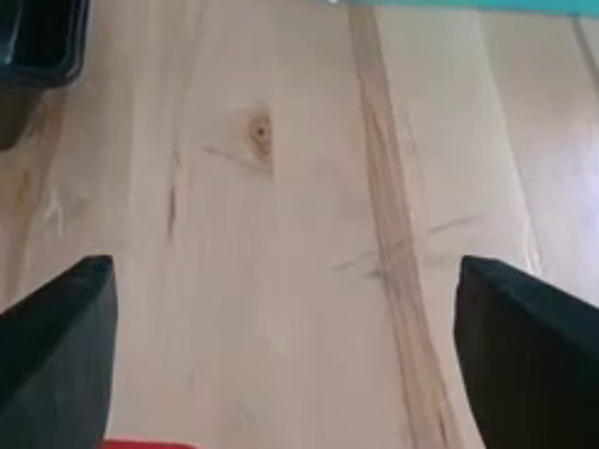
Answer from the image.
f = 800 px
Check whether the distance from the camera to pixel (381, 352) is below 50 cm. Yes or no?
Yes.
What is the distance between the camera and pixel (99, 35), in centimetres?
24.9 cm.
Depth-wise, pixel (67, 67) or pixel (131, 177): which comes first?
Pixel (67, 67).
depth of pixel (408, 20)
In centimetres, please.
30.3 cm.
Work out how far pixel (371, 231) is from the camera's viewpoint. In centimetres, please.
24.8 cm.
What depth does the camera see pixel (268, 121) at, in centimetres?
25.6 cm.
